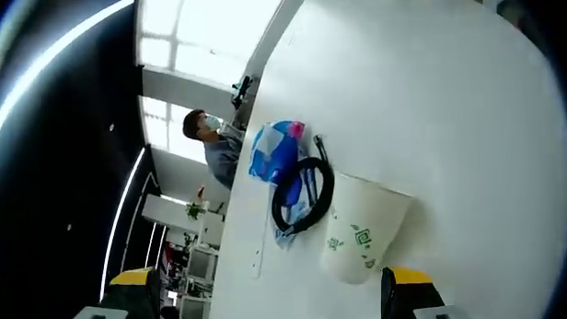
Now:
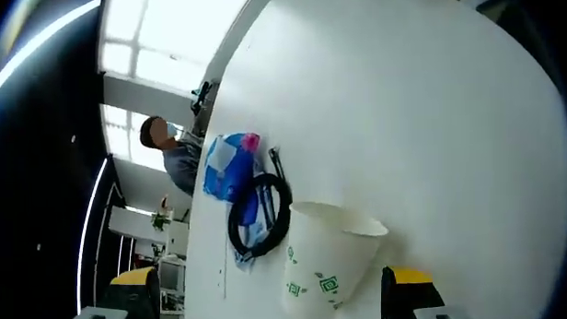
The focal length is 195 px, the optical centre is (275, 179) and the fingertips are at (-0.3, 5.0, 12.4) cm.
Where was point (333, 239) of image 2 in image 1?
[369, 194]
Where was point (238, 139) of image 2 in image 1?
[285, 126]
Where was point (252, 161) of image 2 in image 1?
[297, 148]
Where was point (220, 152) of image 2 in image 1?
[268, 137]
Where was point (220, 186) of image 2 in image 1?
[266, 169]
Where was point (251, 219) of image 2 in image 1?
[294, 200]
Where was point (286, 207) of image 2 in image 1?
[329, 186]
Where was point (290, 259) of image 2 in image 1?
[332, 216]
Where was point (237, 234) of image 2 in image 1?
[279, 213]
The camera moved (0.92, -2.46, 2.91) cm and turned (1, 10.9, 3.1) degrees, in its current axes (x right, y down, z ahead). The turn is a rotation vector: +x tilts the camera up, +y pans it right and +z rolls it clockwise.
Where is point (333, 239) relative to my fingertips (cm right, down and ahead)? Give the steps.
Match in image 1: (369, 194)
Lens distortion: small
Without the rotation = (369, 194) rotated by (-1, -10.9, -3.1) degrees = (327, 192)
Shift in y = 192 − 239 = -47 px
Pixels from centre = 192 − 179 = 13 px
Depth = (focal length × move down − pixels from centre × move ahead) / shift = (195 × (-2.46) − 13 × 2.91) / (-47) = (-479.7 − 37.83) / (-47) = -517.53 / (-47) = 11.0 cm
Right of the camera ≈ 3.5 cm
Down from the camera ≈ 3.6 cm
Offset = (right, down, depth) − fingertips = (3.5, 3.6, 11.0) − (-0.3, 5.0, 12.4) = (3.8, -1.4, -1.4) cm
Would the fingertips close on that exact spot? maybe
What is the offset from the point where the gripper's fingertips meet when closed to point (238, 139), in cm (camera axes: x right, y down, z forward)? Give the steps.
Match in image 1: (285, 126)
Lens distortion: small
Without the rotation = (285, 126) rotated by (-1, -10.9, -3.1) degrees = (245, 130)
Shift in y = 130 − 139 = -9 px, too small to triangulate
Depth ≈ 34.9 cm
Right of the camera ≈ -6.7 cm
Down from the camera ≈ -7.3 cm
Offset = (right, down, depth) − fingertips = (-6.7, -7.3, 34.9) − (-0.3, 5.0, 12.4) = (-6.4, -12.3, 22.5) cm
Would the fingertips close on that exact spot? no
